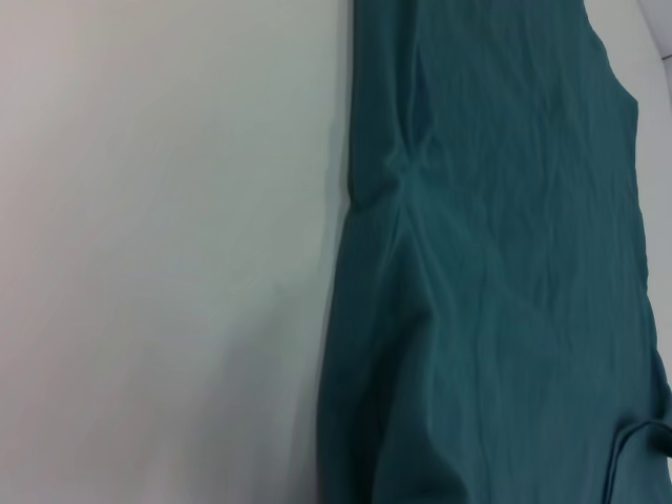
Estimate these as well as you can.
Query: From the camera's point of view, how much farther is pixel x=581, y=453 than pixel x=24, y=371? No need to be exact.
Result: about 26 centimetres
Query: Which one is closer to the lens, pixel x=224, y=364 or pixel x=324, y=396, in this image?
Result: pixel x=224, y=364
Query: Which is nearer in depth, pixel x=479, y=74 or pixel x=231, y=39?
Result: pixel x=231, y=39
